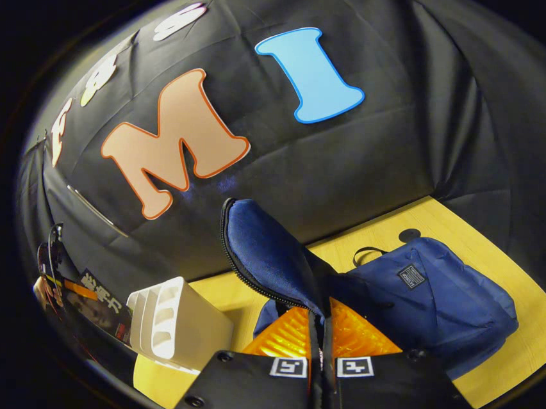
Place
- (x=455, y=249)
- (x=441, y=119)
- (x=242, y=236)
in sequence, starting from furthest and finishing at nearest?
(x=441, y=119)
(x=455, y=249)
(x=242, y=236)

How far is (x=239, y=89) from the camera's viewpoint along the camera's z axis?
0.366 metres

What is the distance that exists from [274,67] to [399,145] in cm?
33.9

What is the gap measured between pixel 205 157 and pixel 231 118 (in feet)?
0.355

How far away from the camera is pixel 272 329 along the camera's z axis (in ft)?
0.305

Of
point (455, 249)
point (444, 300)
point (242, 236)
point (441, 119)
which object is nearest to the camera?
point (242, 236)

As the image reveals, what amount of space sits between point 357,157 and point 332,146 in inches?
2.43

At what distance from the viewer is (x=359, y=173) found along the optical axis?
419 millimetres

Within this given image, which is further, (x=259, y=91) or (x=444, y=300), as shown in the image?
(x=259, y=91)

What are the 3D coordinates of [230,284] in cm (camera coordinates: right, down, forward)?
(-15.1, 28.7, 61.2)

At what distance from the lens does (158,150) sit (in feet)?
1.382

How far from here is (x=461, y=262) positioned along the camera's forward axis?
0.217 meters

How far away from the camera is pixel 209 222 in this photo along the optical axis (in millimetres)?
509

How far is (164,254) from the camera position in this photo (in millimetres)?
589

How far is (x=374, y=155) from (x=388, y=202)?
0.149 metres

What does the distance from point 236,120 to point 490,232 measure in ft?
2.213

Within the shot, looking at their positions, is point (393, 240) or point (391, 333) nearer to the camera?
point (391, 333)

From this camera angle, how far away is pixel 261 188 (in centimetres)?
45.4

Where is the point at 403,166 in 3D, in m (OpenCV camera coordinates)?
(0.297, -0.107, 0.399)

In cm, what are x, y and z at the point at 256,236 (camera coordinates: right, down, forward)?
(-1.1, 2.3, 12.8)

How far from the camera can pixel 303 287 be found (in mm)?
110

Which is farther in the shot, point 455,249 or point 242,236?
point 455,249

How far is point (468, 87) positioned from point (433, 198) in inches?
14.70
